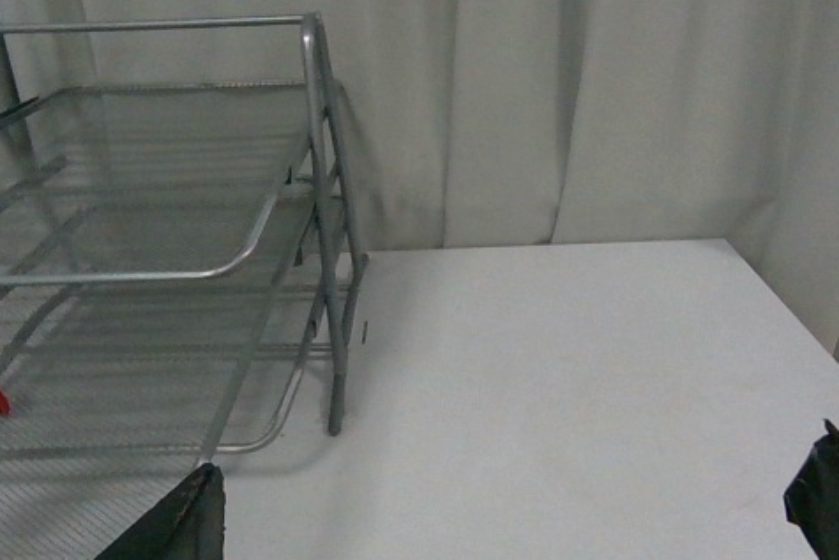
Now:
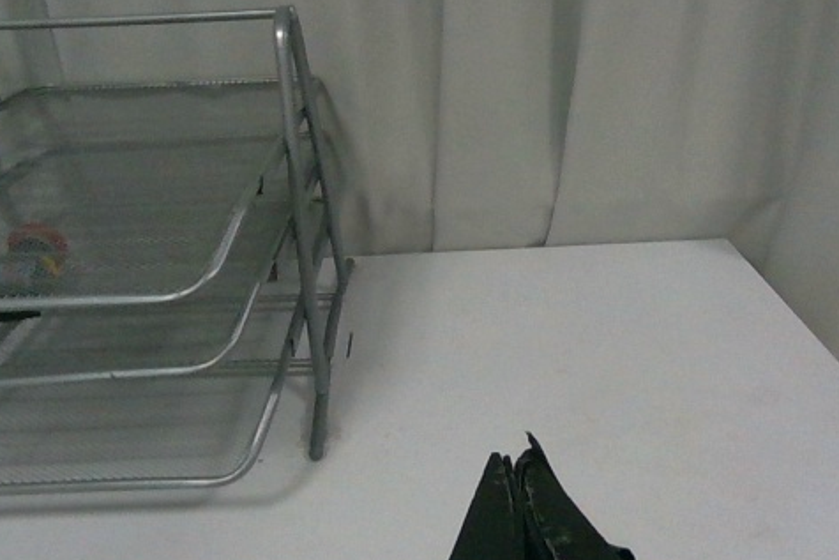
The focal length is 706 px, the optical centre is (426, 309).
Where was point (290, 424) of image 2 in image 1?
[309, 403]
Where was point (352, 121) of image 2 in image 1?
[369, 121]
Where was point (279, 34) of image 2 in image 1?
[306, 39]
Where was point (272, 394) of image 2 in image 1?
[296, 372]
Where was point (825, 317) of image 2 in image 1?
[819, 313]
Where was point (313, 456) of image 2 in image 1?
[331, 431]
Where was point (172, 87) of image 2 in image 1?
[199, 87]
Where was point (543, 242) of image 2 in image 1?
[548, 240]
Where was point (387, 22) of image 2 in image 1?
[403, 28]
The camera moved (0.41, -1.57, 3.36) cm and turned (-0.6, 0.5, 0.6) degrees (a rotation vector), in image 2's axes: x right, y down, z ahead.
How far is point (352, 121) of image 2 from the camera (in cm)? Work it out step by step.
Same point in image 1: (369, 121)
Lens distortion: small
Corrected for the turn = (369, 121) rotated by (0.6, -0.5, -0.6) degrees = (361, 114)
Parallax in x = 361 - 352 = 9 px, too small to triangulate
Depth by eye ≈ 64.1 cm
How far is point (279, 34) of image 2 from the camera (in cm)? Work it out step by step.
Same point in image 1: (306, 39)
Lens distortion: small
Corrected for the turn = (306, 39) rotated by (0.6, -0.5, -0.6) degrees = (296, 31)
Parallax in x = 296 - 279 = 17 px
Pixels from centre = 296 - 426 = -130 px
Depth = (focal length * move right - pixels from centre * move ahead) / parallax = (706 * 0.41 - (-130) * 3.36) / 17 = (289.46 - (-436.8)) / 17 = 726.26 / 17 = 42.7 cm
